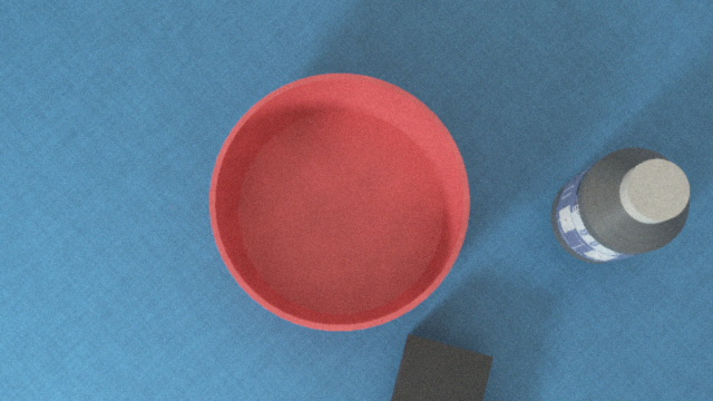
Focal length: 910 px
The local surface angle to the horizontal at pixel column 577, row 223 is 90 deg.
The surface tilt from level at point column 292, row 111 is 78 deg.
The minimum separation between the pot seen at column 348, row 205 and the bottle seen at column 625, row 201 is 5.6 cm.
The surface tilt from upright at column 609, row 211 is 33 deg.
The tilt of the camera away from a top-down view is 8 deg.
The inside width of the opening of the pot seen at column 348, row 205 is 13.5 cm.
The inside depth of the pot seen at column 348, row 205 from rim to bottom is 4.9 cm.
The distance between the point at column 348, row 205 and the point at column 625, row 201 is 16.8 cm.
